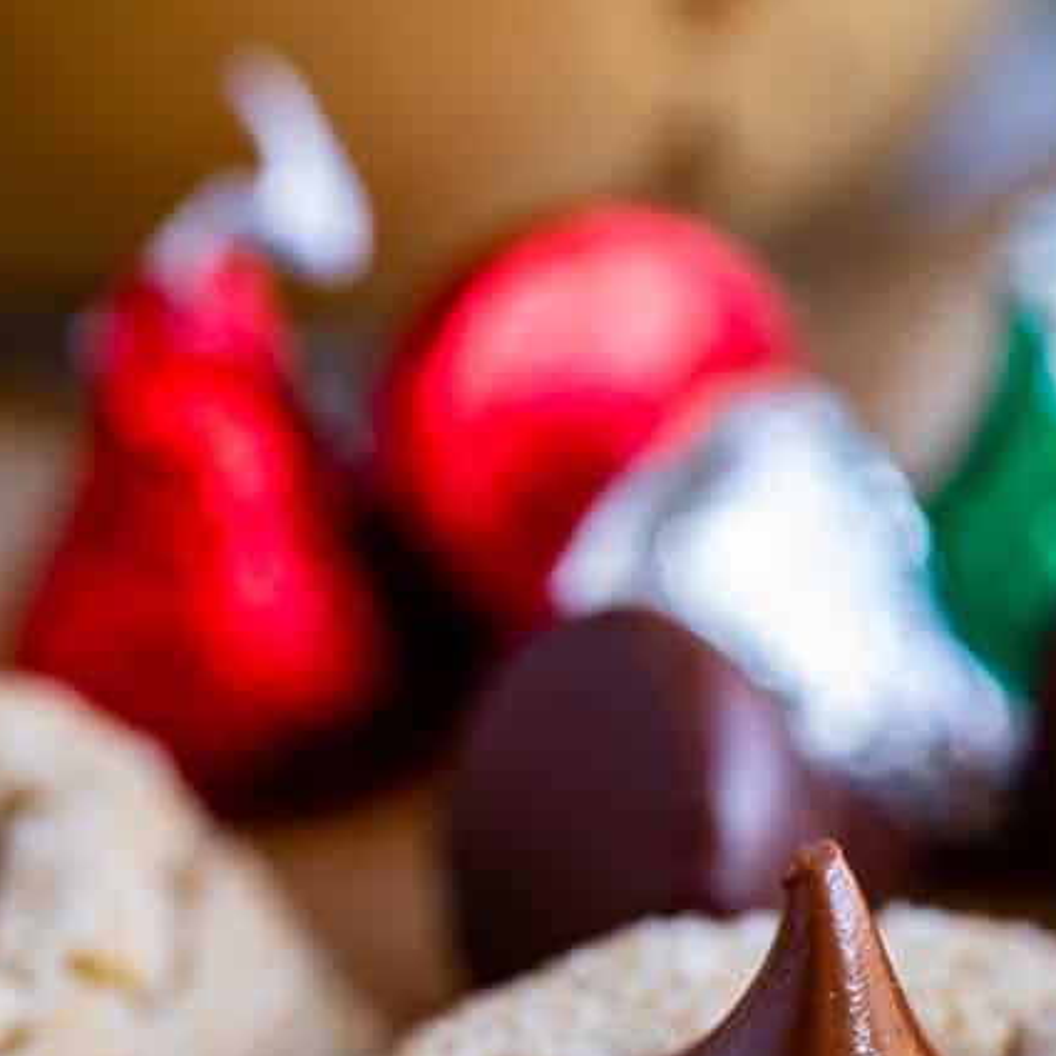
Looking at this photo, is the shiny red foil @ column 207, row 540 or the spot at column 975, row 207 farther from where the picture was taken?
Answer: The spot at column 975, row 207.
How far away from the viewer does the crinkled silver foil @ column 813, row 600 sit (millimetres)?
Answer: Around 214 millimeters.
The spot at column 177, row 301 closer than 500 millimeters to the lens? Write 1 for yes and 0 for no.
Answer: 1
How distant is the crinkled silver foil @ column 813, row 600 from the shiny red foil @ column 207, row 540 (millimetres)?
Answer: Around 34 millimeters.
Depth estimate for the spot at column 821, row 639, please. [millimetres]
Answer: Around 214 millimeters.
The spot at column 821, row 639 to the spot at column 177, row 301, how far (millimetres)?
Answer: Around 40 millimeters.
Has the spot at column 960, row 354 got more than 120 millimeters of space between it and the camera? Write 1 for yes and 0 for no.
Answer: 1
